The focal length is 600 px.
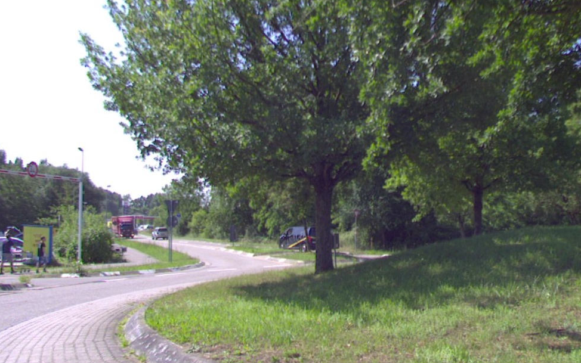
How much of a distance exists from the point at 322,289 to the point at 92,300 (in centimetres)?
683

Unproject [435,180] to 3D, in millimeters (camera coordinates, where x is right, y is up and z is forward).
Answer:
(4630, 12, 18648)

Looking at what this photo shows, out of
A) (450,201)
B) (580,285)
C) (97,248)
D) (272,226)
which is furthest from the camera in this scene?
(272,226)

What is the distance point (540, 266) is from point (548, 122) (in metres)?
9.61

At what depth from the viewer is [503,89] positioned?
35.0 ft

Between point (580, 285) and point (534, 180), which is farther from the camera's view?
point (534, 180)

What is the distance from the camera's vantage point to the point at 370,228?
43223 millimetres

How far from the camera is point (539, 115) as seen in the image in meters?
18.8

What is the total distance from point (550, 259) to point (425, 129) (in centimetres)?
441

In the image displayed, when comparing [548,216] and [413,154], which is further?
[548,216]

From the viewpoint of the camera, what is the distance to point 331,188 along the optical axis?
13626 millimetres

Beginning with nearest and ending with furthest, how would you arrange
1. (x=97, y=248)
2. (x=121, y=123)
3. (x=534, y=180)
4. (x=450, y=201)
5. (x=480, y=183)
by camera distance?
(x=121, y=123), (x=534, y=180), (x=480, y=183), (x=450, y=201), (x=97, y=248)

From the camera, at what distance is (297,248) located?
42729 mm

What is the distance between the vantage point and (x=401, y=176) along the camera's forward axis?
72.6 feet

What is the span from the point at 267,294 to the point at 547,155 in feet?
32.0

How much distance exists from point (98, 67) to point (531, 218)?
110 feet

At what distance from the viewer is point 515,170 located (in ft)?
61.4

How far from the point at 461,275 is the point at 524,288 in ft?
5.93

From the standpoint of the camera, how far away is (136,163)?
14.5m

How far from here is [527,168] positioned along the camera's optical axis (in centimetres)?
1907

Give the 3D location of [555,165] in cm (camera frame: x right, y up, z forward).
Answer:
(764, 45, 1674)

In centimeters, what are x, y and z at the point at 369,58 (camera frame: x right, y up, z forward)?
(74, 111, 553)

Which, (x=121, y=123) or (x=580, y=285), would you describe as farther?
(x=121, y=123)
